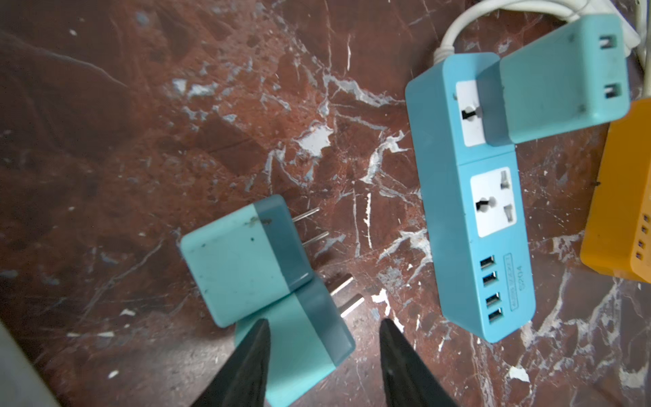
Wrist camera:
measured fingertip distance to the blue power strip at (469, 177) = 4 inches
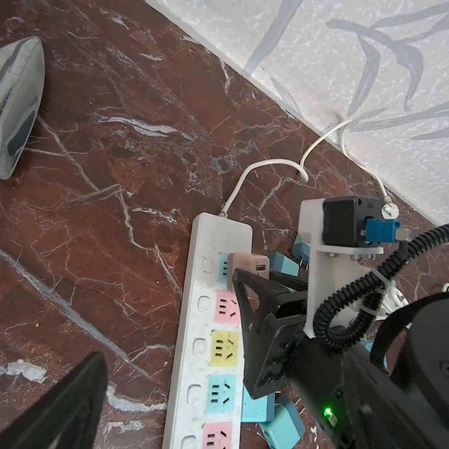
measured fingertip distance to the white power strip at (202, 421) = 9 inches
